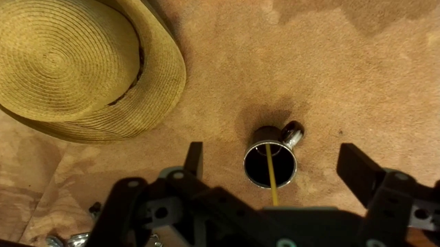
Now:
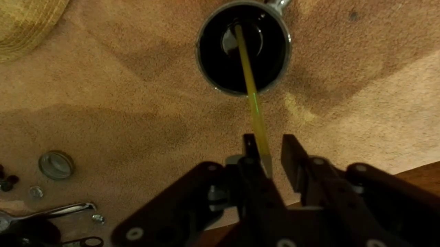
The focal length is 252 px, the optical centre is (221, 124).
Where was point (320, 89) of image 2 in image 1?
[319, 173]
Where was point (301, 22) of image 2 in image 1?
[306, 134]
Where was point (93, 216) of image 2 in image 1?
[155, 243]
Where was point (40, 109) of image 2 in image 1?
[133, 171]
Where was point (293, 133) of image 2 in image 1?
[300, 199]
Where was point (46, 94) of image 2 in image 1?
[139, 162]
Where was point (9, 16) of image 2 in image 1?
[133, 126]
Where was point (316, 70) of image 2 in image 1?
[316, 162]
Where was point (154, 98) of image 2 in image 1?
[208, 170]
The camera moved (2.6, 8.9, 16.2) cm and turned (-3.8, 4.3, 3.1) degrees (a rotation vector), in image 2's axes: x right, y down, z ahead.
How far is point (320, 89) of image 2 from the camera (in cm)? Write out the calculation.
Same point in image 1: (319, 173)
Lens distortion: small
Without the rotation = (319, 173) rotated by (3.8, -4.3, -3.1) degrees = (299, 150)
Parallax in y = 150 - 89 = 61 px
Pixels from centre = 150 - 124 = 26 px
Depth = (focal length × move down - pixels from centre × move ahead) / parallax = (252 × 8.9 - 26 × 16.2) / 61 = (2242.8 - 421.2) / 61 = 1821.6 / 61 = 29.9 cm
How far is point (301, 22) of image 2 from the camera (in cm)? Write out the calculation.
Same point in image 1: (306, 134)
Lens distortion: small
Without the rotation = (306, 134) rotated by (3.8, -4.3, -3.1) degrees = (285, 113)
Parallax in y = 113 - 22 = 91 px
Pixels from centre = 113 - 124 = -11 px
Depth = (focal length × move down - pixels from centre × move ahead) / parallax = (252 × 8.9 - (-11) × 16.2) / 91 = (2242.8 - (-178.2)) / 91 = 2421 / 91 = 26.6 cm
